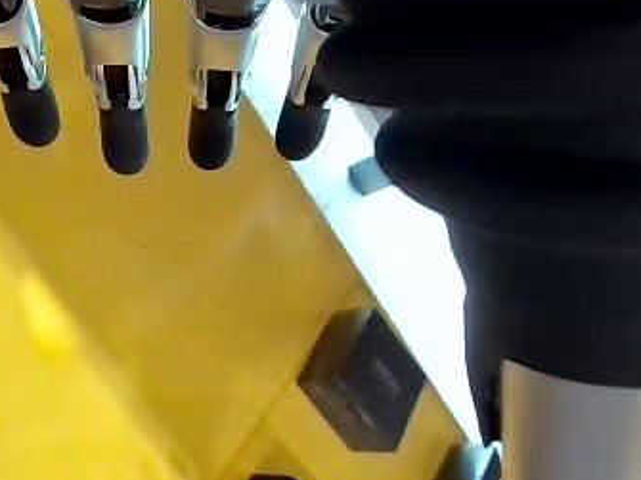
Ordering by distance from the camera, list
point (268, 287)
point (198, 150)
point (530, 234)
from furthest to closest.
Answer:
point (268, 287) → point (198, 150) → point (530, 234)

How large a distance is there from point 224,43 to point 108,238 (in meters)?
0.339

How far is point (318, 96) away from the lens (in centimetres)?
14.9

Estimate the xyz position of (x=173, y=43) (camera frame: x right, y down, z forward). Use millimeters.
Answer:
(-140, -186, 530)

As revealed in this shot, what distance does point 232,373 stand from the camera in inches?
19.35

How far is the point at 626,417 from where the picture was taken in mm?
102

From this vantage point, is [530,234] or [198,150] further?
[198,150]

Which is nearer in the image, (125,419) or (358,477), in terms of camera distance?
(125,419)

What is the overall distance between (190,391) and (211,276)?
0.101m

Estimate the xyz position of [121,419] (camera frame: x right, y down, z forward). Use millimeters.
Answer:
(-147, 133, 410)

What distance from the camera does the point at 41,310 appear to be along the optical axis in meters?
0.387

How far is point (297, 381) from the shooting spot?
0.541m

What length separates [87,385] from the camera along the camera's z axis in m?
0.397

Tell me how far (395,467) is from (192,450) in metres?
0.244

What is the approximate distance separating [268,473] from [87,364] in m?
0.189

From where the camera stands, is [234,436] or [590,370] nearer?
[590,370]

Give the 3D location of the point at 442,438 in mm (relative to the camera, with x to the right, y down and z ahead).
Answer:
(132, 223, 673)

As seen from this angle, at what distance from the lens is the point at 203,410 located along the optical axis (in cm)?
46.3

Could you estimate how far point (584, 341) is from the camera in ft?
0.264

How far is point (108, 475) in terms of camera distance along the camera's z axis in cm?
39.3

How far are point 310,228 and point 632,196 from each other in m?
0.552

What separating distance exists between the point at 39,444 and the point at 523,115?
0.398 metres

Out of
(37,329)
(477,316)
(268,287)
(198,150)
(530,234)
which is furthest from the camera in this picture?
(268,287)
